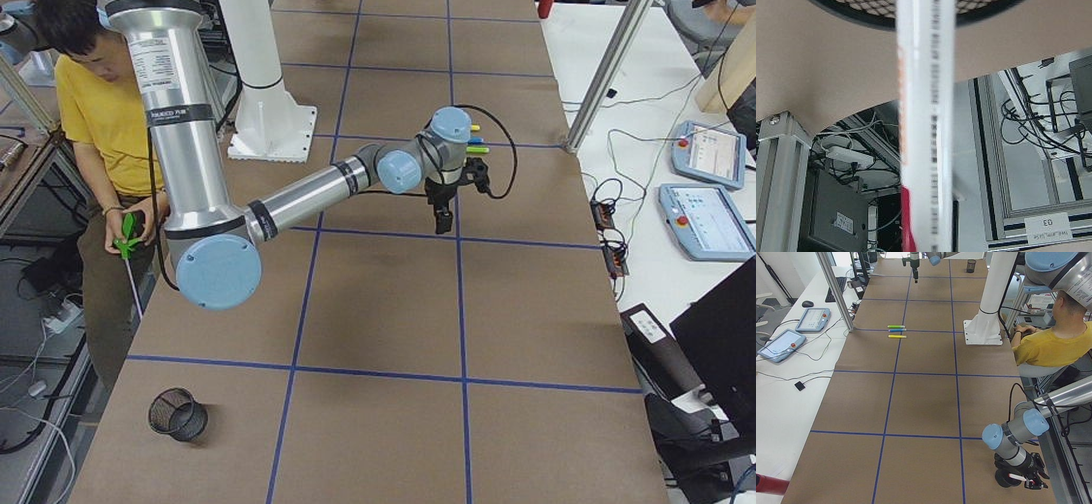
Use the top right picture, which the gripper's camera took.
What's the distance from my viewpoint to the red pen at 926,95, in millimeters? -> 108 millimeters
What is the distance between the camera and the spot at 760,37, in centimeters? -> 29.5 centimeters
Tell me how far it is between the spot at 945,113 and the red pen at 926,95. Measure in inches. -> 0.3 inches
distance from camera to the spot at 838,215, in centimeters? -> 203.6 centimeters
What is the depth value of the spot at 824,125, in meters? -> 0.385 meters
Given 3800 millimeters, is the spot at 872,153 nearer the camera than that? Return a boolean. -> true
